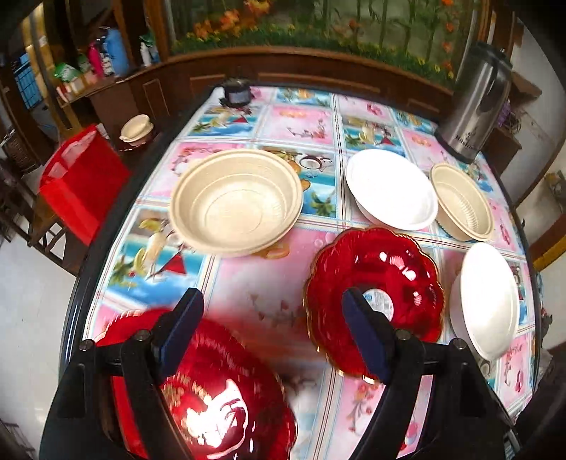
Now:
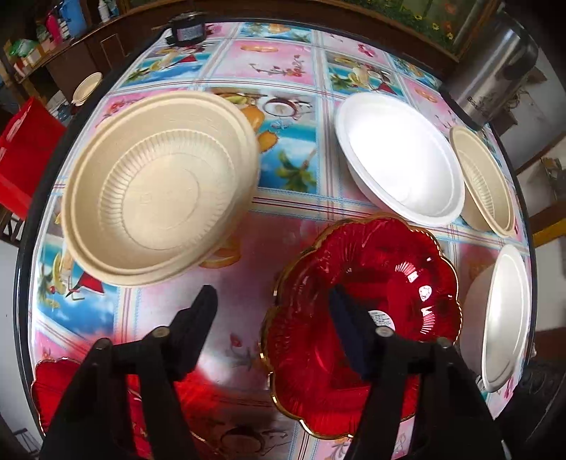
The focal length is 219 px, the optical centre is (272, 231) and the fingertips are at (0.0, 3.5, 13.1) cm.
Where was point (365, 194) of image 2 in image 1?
[366, 217]
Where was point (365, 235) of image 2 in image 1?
[365, 238]
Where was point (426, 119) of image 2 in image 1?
[409, 163]
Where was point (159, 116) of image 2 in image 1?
[235, 164]
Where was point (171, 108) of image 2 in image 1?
[244, 160]
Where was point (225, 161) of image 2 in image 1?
[279, 197]
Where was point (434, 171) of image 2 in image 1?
[416, 197]
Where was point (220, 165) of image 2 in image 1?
[276, 199]
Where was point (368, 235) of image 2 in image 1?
[367, 238]
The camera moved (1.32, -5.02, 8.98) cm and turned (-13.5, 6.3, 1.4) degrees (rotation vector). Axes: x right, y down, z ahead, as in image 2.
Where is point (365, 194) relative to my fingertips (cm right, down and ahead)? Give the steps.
Same point in image 1: (366, 217)
Lens distortion: small
With the camera's turn undone = (366, 217) rotated by (13.5, -6.3, -1.4) degrees = (341, 163)
Shift in y = 163 - 194 = -31 px
Pixels from centre = 163 - 231 = -68 px
Depth = (focal length * move down - pixels from centre * move ahead) / shift = (219 * (-5.02) - (-68) * 8.98) / (-31) = (-1099.38 - (-610.64)) / (-31) = -488.74 / (-31) = 15.8 cm
Right of the camera: about 7.3 cm
Down from the camera: about -2.9 cm
Offset = (right, down, depth) - fingertips = (7.3, -2.9, 15.8) - (0.0, 3.5, 13.1) = (7.3, -6.4, 2.7) cm
Between the fingers? no
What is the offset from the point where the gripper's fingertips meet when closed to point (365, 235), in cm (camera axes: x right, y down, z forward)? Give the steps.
Same point in image 1: (365, 238)
Lens distortion: small
With the camera's turn undone = (365, 238) rotated by (13.5, -6.3, -1.4) degrees = (339, 185)
Shift in y = 185 - 235 = -50 px
Pixels from centre = 185 - 231 = -46 px
Depth = (focal length * move down - pixels from centre * move ahead) / shift = (219 * (-5.02) - (-46) * 8.98) / (-50) = (-1099.38 - (-413.08)) / (-50) = -686.3 / (-50) = 13.7 cm
Right of the camera: about 6.3 cm
Down from the camera: about 0.2 cm
Offset = (right, down, depth) - fingertips = (6.3, 0.2, 13.7) - (0.0, 3.5, 13.1) = (6.3, -3.3, 0.6) cm
Between the fingers? no
